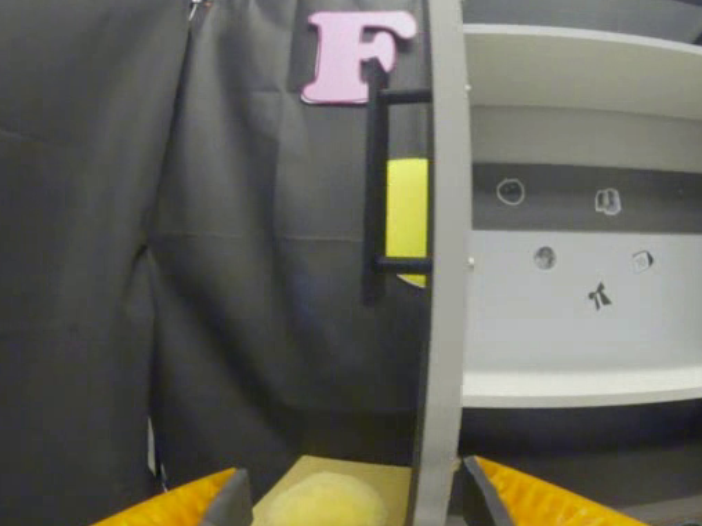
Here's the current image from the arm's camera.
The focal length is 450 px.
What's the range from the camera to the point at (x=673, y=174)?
Maybe 0.611 metres.

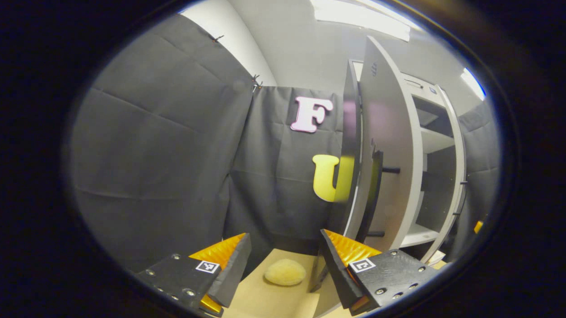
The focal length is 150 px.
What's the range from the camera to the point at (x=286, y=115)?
Maybe 0.998 metres.

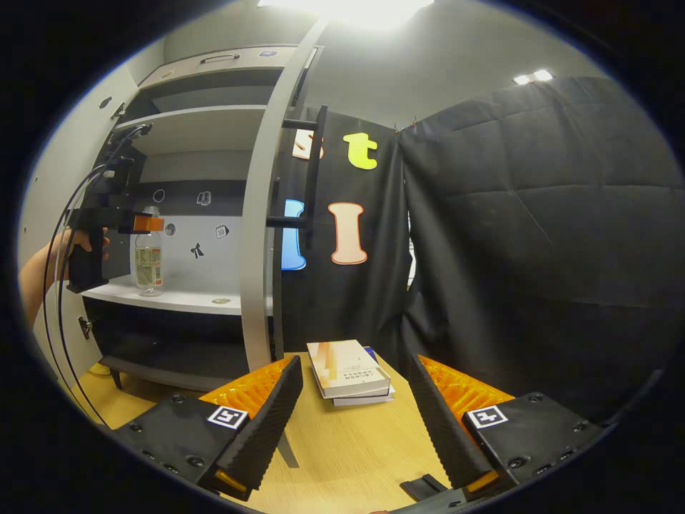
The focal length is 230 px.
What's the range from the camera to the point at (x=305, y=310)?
Maybe 0.909 metres.

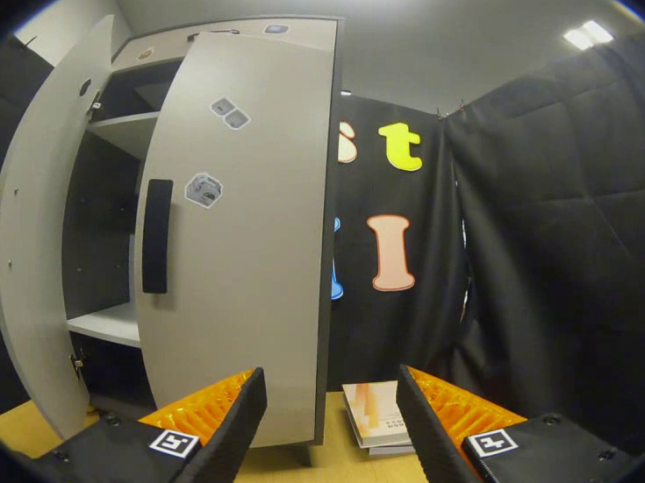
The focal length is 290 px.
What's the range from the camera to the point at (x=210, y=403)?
Maybe 0.100 metres.

